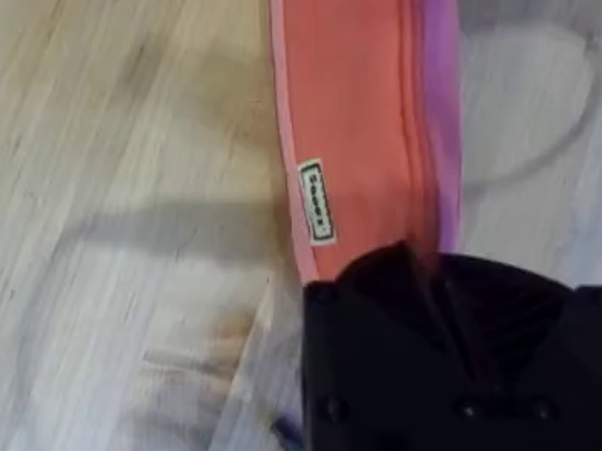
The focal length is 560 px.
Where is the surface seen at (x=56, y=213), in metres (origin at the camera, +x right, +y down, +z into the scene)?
(-0.122, -0.006, 0.278)

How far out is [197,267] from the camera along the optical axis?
0.280 meters

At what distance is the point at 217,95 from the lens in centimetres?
28.9

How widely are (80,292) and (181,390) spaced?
7.0 cm

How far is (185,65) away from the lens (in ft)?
0.949

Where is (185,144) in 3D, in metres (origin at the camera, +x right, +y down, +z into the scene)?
(-0.059, -0.041, 0.286)

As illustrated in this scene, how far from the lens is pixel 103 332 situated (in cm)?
27.5

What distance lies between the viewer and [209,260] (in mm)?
281

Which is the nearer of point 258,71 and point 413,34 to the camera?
point 413,34

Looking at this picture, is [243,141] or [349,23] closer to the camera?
[349,23]

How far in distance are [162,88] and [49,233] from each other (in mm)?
93

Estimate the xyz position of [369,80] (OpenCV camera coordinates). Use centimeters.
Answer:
(2.6, -5.5, 21.4)

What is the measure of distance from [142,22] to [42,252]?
12.8 centimetres

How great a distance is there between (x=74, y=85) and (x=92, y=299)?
0.360 feet

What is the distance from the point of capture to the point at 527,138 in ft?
0.979

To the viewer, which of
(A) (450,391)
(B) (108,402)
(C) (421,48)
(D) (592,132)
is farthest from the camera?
(D) (592,132)

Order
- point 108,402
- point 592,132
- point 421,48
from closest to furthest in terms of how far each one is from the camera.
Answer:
point 421,48 → point 108,402 → point 592,132

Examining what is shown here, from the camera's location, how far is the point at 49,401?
0.270 meters

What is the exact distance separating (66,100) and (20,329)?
0.382 ft

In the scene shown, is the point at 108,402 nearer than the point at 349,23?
No

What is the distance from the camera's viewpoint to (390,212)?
8.11 inches

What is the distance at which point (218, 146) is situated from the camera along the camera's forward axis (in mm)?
287

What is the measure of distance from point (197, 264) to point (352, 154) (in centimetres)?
10.7
